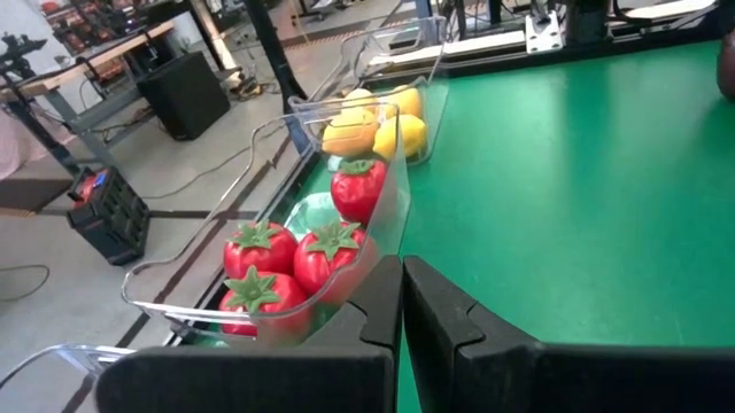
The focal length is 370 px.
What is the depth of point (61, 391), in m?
1.499
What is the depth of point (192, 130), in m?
3.275
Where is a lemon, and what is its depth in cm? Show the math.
Location: (411, 124)
Edges: (374, 137), (425, 137)
Apparent size = 425 - 374 = 51 px
Real size ≈ 6.2 cm
Distance from the camera = focal length · real size / apparent size = 370 · 6.2 / 51 = 45.0 cm
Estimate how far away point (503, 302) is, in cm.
28.9
